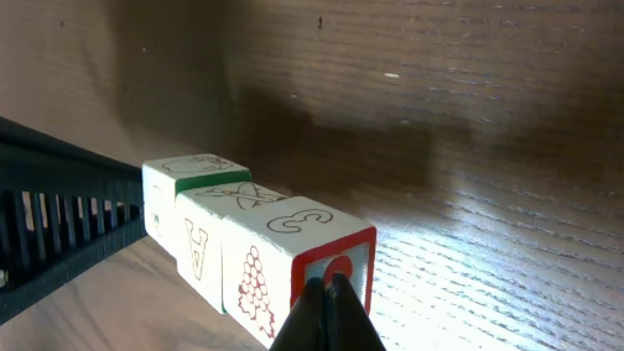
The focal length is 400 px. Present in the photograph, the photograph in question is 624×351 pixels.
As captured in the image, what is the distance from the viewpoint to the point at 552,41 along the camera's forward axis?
11.7cm

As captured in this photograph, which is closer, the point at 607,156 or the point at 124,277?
the point at 607,156

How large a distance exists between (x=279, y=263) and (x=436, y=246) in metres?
0.071

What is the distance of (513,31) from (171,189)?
0.393 feet

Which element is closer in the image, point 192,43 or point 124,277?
point 192,43

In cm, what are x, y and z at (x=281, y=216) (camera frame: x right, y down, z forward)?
(-0.8, 1.1, 10.9)

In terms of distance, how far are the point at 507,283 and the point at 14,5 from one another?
0.364m

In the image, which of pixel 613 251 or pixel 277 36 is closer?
pixel 613 251

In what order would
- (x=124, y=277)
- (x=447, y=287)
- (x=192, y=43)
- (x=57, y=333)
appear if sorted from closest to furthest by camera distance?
(x=447, y=287) < (x=192, y=43) < (x=124, y=277) < (x=57, y=333)

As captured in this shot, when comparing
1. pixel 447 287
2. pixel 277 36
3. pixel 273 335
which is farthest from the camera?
pixel 277 36

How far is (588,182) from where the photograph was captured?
0.380 feet

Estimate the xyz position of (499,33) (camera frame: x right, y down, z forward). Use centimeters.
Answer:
(5.9, -4.5, 12.4)

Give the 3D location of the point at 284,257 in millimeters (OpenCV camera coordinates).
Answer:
(-6, 18, 91)

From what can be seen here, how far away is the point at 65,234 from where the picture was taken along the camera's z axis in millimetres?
146

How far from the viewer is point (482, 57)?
0.419ft

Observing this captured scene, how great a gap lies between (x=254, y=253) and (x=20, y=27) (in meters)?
0.305

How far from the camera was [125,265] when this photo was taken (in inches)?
9.64

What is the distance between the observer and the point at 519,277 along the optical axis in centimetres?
12.9

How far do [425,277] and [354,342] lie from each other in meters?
0.088

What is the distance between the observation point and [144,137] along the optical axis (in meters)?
0.224

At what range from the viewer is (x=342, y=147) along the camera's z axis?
0.158 metres

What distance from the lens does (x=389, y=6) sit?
14.2 centimetres

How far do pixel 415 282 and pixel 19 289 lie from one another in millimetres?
137
